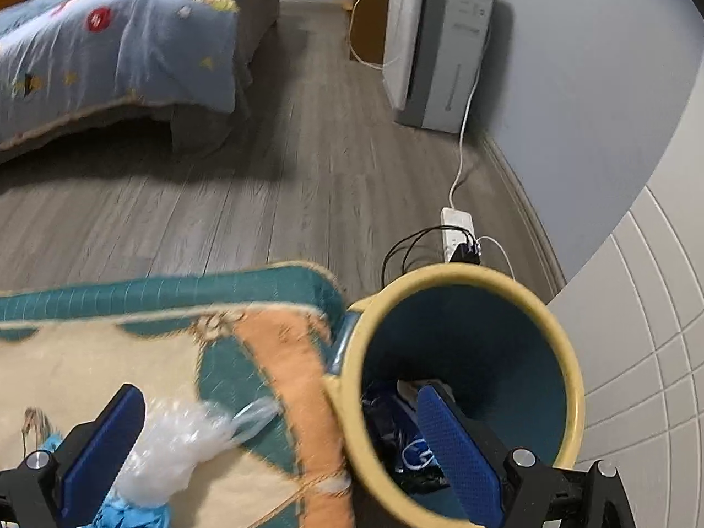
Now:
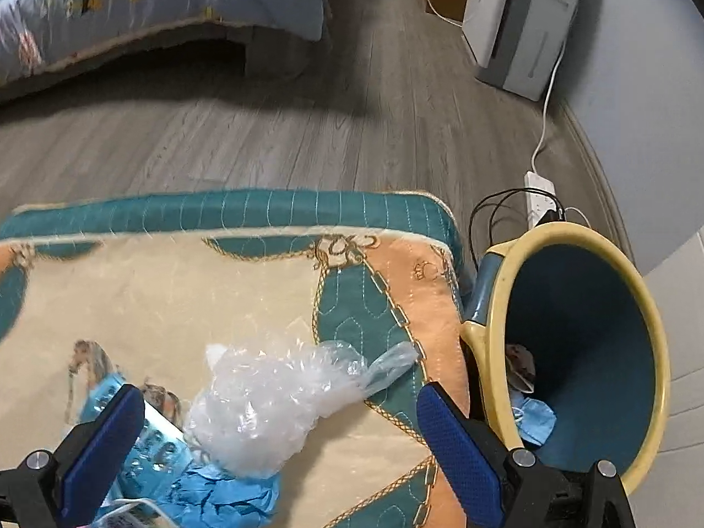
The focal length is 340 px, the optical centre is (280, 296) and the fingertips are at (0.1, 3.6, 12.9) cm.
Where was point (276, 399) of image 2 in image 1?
[155, 447]
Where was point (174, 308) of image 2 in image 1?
[95, 380]
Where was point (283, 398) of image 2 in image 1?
[161, 447]
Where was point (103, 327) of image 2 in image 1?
[45, 397]
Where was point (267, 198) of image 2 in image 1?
[159, 286]
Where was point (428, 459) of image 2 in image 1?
[297, 494]
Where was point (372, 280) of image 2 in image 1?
[241, 348]
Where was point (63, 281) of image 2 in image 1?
[12, 361]
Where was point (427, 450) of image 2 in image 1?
[295, 486]
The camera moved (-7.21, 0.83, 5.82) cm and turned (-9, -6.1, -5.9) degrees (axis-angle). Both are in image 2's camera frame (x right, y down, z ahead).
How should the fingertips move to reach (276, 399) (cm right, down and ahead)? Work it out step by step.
In image 1: (155, 447)
Lens distortion: too large to triangulate
Estimated depth ≈ 17.6 cm
Right of the camera ≈ -0.2 cm
Down from the camera ≈ 5.5 cm
From the fingertips = (right, down, depth) - fingertips = (-0.2, 5.5, 17.6) - (0.1, 3.6, 12.9) = (-0.3, 1.9, 4.7) cm
Between the fingers? no
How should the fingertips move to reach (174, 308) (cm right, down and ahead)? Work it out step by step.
In image 1: (95, 380)
Lens distortion: too large to triangulate
Estimated depth ≈ 26.1 cm
Right of the camera ≈ -8.4 cm
Down from the camera ≈ 1.0 cm
From the fingertips = (right, down, depth) - fingertips = (-8.4, 1.0, 26.1) - (0.1, 3.6, 12.9) = (-8.5, -2.6, 13.2) cm
Between the fingers? no
